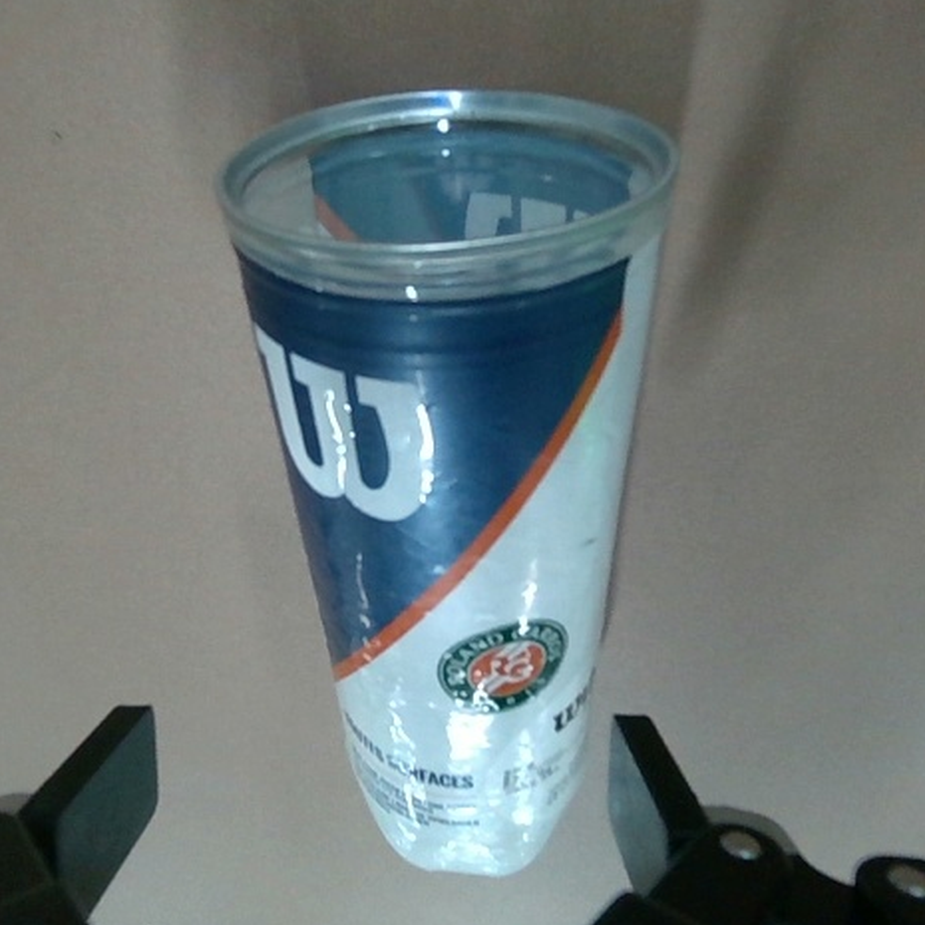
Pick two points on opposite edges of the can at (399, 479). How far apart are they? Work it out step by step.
True size: about 17.3 cm
Opposite edges: (354, 770), (460, 92)
Size in pixels = sqrt((460 - 354)^2 + (770 - 92)^2) = 686 px
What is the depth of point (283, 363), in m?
0.123
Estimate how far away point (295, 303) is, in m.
0.112
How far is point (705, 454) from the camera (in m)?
0.208
